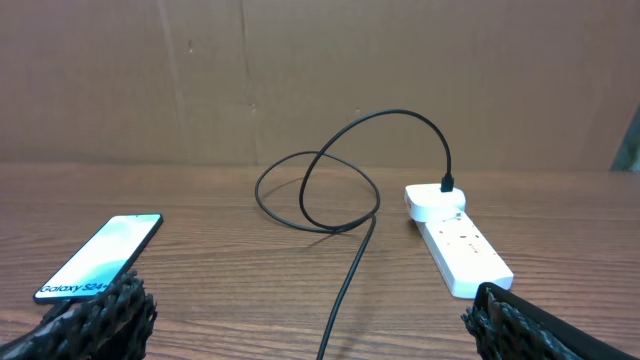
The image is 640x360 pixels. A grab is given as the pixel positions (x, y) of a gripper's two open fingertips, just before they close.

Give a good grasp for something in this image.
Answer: [[421, 241], [486, 234]]

